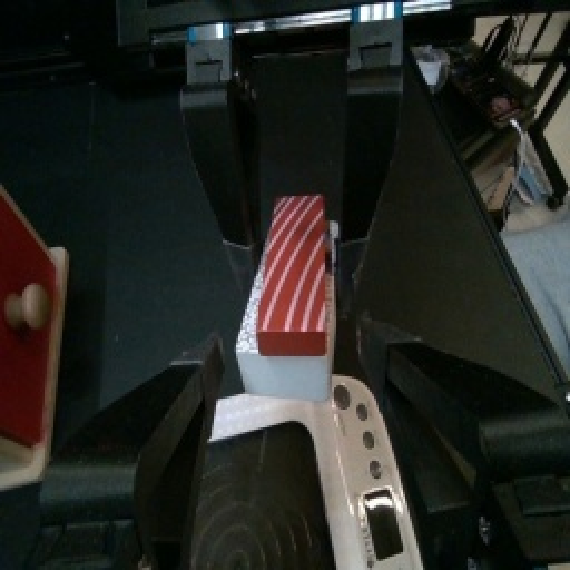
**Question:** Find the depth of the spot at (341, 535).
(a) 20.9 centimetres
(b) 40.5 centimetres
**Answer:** (a)

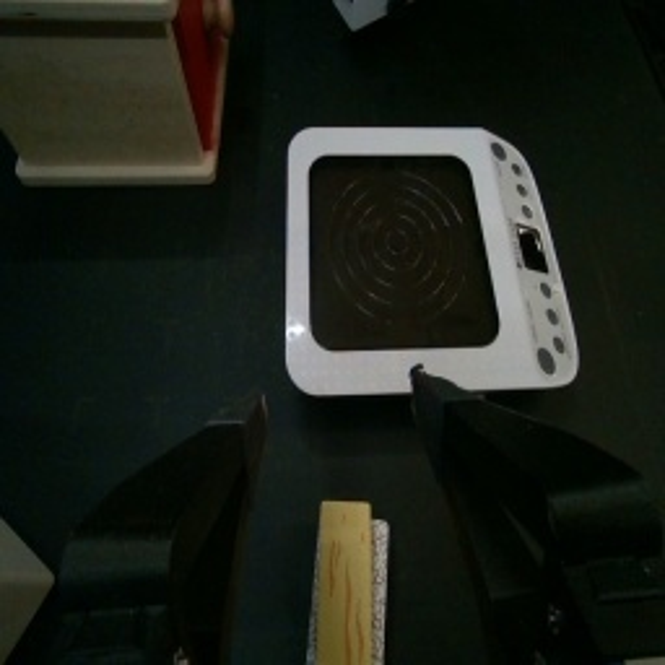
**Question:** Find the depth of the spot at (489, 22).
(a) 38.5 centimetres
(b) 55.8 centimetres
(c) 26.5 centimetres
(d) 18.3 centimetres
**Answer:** (a)

